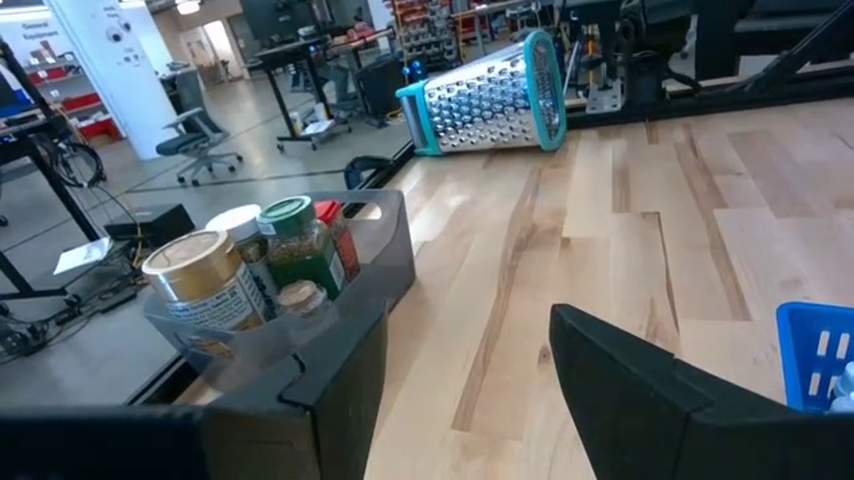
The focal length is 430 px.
Q: What tool-frame translation puts the tip on the grey bin at (259, 346)?
A: 119 mm right, then 97 mm up, then 136 mm forward
B: 119 mm left, then 97 mm down, then 136 mm forward
C: 119 mm left, then 97 mm up, then 136 mm forward
D: 119 mm right, then 97 mm down, then 136 mm forward
A: B
Q: lateral delta fingertips to the blue basket at (814, 326)
A: 175 mm left
B: 175 mm right
A: B
Q: How far away from the viewer does the blue basket at (814, 326) sit?
A: 442 mm
B: 97 mm
C: 207 mm
D: 45 mm
A: C
Q: For the hand to aim right at the blue basket at (814, 326), up or down according to its camera?
A: down
B: up
A: A
